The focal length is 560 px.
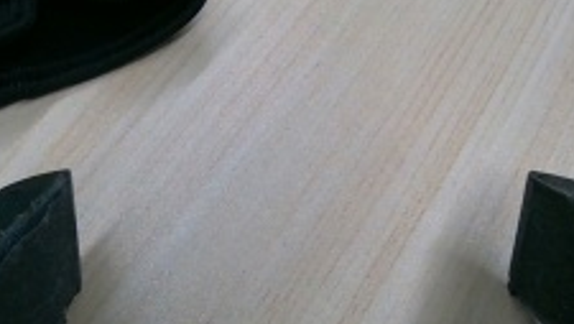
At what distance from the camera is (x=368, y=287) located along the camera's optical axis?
10.4cm

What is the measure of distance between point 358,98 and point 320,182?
2.3 centimetres

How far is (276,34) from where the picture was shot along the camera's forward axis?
13.1cm

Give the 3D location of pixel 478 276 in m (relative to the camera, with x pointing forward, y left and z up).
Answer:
(0.106, -0.036, -0.022)

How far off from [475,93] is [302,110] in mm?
39

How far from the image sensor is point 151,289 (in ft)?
0.33

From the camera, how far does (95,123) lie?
116mm

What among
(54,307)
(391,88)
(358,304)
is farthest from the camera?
(391,88)

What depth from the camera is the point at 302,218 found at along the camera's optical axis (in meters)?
0.11

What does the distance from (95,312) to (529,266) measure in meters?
0.07

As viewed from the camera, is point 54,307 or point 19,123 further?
point 19,123

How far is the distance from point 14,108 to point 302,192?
0.213ft

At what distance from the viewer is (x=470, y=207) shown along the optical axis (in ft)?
0.37

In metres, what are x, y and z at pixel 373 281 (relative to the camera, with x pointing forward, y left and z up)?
(0.104, -0.016, -0.022)

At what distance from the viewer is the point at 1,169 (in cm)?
10.9

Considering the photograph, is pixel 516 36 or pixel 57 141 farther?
pixel 516 36

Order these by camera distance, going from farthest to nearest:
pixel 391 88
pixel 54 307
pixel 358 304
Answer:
pixel 391 88 > pixel 358 304 > pixel 54 307

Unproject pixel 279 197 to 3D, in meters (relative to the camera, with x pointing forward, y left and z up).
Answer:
(0.111, 0.002, -0.007)

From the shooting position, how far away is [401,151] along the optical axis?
0.387 feet

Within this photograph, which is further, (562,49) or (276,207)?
(562,49)

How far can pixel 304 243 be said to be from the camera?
0.11 m

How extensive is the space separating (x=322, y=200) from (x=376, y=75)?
3.4 cm

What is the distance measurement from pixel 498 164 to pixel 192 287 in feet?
0.22
